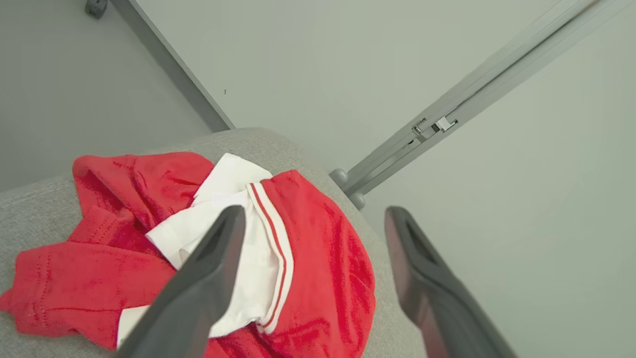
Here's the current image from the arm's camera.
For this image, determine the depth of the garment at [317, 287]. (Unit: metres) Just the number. 0.248
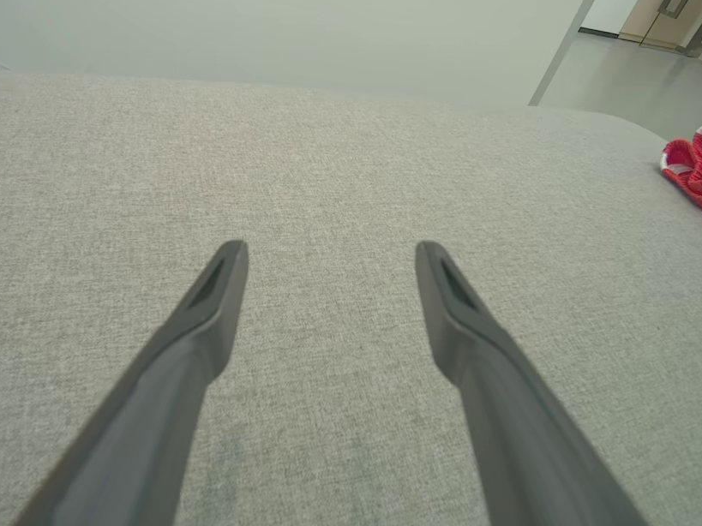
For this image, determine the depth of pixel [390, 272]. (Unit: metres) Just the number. 0.213
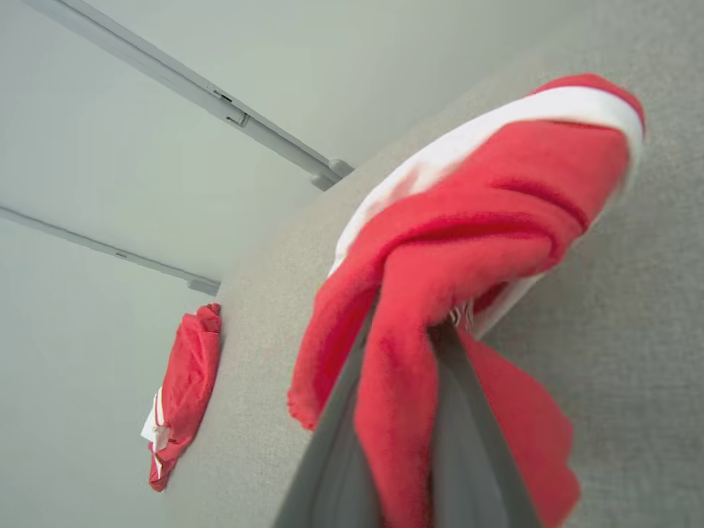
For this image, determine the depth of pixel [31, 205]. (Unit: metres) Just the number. 1.084
